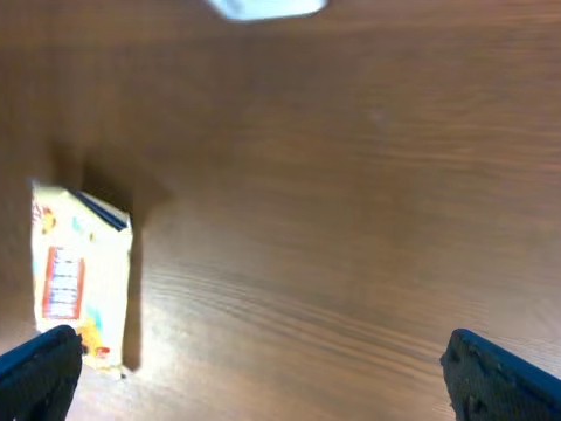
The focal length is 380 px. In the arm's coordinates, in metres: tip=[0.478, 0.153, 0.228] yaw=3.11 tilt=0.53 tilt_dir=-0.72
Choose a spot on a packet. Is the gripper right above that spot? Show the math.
Packet: pixel (81, 271)
Where the gripper would land: (380, 225)
Error right in the image ~ -0.321 m
Error up in the image ~ -0.071 m
Image right, in the arm's axes = (cos(yaw), sin(yaw)) = (cos(3.11), sin(3.11)) = (-1.000, 0.032)
Image up, in the arm's axes = (-sin(yaw), cos(yaw)) = (-0.032, -1.000)
Move = error right * image right + error up * image up = -0.321 * (-1.000, 0.032) + (-0.071) * (-0.032, -1.000) = (0.323, 0.061) m
Target = tip + move = (0.478, 0.153) + (0.323, 0.061) = (0.801, 0.214) m
Length of the move = sqrt(0.323**2 + 0.061**2) = 0.329 m
Lined up (within 0.02 m)? 0.329 >= 0.02, so no
